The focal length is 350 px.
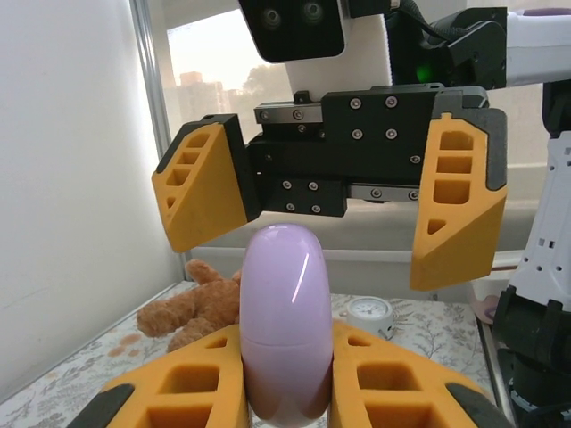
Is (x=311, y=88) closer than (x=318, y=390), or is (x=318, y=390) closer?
(x=318, y=390)

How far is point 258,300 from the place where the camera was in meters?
0.070

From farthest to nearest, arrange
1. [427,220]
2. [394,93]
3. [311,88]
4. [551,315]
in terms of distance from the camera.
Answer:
[551,315], [311,88], [394,93], [427,220]

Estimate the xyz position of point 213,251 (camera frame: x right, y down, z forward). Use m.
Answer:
(-0.198, 0.110, 1.024)

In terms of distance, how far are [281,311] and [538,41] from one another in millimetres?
345

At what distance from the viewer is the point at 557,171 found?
0.386 meters

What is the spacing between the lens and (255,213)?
21.2cm

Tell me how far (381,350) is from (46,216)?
0.779 m

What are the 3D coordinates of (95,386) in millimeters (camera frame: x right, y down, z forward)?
(-306, 283, 570)

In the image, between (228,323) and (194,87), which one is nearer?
(228,323)

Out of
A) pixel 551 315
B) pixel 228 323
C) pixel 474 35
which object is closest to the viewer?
pixel 474 35

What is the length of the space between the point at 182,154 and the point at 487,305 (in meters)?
0.615

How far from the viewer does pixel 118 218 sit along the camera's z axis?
836mm

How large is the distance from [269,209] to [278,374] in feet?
0.493

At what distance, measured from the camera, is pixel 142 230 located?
0.905 m

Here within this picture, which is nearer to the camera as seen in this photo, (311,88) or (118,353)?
(311,88)

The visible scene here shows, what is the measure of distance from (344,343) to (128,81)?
3.073 ft

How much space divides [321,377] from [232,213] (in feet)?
0.407

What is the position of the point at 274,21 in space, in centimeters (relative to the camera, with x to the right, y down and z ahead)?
(-0.3, -8.2, 14.8)

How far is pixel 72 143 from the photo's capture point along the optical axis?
73.2cm

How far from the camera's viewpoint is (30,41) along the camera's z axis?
655 mm

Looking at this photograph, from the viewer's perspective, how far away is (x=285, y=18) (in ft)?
0.477

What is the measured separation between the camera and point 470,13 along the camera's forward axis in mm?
241
